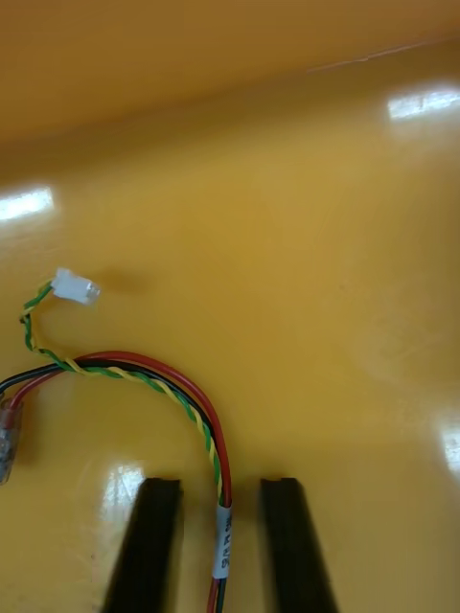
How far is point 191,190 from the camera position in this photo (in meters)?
0.082

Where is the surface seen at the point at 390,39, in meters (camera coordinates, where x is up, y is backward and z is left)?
(0.052, -0.073, -0.033)

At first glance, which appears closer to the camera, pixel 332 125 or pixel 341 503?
pixel 332 125

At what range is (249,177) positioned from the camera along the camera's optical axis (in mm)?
81

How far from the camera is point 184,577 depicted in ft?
0.356

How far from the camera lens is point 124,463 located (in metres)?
0.099

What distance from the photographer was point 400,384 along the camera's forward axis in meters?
0.093

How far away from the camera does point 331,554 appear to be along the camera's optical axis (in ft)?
0.350

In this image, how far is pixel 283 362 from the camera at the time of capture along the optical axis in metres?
0.092

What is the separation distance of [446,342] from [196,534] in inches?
3.29

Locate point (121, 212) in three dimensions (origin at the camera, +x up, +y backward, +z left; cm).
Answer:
(2.1, -8.3, 2.2)

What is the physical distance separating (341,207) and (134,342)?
0.185ft

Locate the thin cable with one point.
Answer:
(207, 431)

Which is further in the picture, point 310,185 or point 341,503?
point 341,503

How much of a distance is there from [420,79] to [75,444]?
11.6cm

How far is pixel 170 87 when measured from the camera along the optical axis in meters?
0.075

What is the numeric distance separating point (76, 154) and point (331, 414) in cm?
8.5

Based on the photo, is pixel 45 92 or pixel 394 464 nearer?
pixel 45 92
